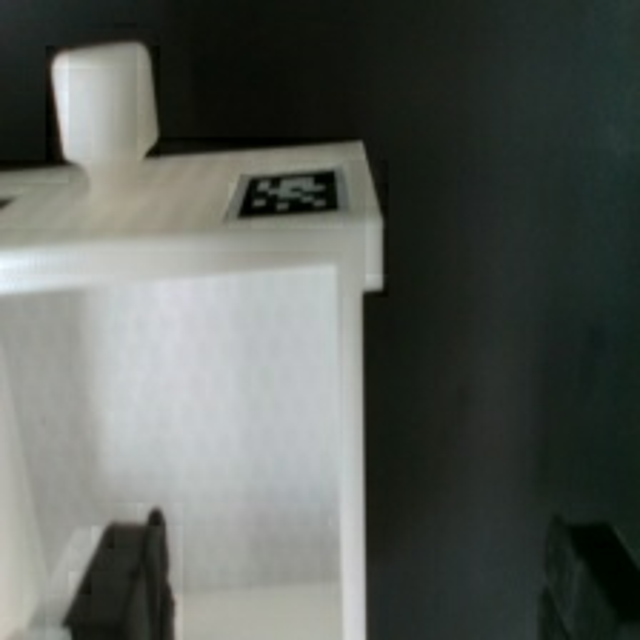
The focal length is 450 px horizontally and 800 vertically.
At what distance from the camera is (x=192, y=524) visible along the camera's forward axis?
0.14 metres

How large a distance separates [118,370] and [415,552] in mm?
98

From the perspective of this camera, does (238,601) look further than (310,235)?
Yes

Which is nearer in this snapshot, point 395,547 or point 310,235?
point 310,235

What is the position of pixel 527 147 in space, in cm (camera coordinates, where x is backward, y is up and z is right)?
(-12.2, 2.5, 5.4)

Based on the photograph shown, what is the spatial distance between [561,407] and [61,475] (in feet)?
0.50

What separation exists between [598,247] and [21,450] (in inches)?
6.79

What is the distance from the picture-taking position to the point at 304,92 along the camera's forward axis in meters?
0.12

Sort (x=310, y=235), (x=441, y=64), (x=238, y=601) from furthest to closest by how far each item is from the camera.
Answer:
(x=238, y=601) > (x=441, y=64) > (x=310, y=235)

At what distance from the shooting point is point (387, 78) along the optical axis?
0.12 m

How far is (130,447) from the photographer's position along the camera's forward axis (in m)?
0.14

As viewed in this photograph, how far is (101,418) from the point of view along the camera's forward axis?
13.5cm

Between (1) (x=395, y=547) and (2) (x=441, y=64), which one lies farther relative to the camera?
(1) (x=395, y=547)

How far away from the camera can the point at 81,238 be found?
84 millimetres

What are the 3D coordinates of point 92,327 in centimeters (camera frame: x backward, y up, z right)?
(-12.9, -0.2, -6.6)

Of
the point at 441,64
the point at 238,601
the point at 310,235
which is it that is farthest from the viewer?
the point at 238,601

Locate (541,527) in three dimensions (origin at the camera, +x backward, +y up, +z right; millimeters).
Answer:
(-148, -39, 71)

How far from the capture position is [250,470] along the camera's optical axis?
13.9 cm

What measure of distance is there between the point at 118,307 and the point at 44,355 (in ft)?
0.08

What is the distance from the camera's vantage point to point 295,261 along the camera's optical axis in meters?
0.08

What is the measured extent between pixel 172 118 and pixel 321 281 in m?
0.05

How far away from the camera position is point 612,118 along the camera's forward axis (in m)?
0.12

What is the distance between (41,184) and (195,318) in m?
0.04
